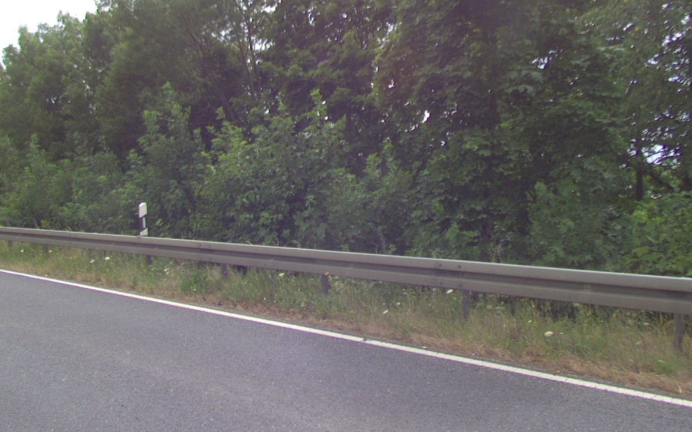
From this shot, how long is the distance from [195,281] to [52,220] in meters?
11.3

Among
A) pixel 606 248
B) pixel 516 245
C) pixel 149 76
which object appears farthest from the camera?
pixel 149 76

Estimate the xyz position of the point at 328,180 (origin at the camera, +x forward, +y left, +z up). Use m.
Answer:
(10.39, 0.32, 0.60)

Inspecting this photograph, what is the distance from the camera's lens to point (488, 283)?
6224 millimetres

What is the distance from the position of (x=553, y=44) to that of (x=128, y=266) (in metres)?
7.81

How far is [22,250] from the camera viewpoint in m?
12.9

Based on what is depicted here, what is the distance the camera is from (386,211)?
10936 mm

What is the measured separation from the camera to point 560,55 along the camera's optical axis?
29.5 ft

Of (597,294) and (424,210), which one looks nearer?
(597,294)

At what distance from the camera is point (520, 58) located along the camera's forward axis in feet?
27.3

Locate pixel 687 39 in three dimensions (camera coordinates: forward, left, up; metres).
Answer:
(13.33, -7.17, 3.66)

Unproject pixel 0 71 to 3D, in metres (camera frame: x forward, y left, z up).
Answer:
(35.53, 22.43, 9.13)

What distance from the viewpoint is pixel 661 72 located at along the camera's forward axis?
11043 mm

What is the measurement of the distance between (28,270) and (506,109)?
9.38 m

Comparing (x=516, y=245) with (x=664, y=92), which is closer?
(x=516, y=245)

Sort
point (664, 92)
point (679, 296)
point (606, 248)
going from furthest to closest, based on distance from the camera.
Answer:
point (664, 92) → point (606, 248) → point (679, 296)

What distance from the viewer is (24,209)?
57.7 ft

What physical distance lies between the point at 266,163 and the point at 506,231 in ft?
15.1

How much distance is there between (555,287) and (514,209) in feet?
8.04

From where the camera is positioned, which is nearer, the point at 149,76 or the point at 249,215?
the point at 249,215

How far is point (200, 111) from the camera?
73.3ft

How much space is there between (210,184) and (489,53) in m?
5.83

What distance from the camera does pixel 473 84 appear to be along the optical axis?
8.79 m
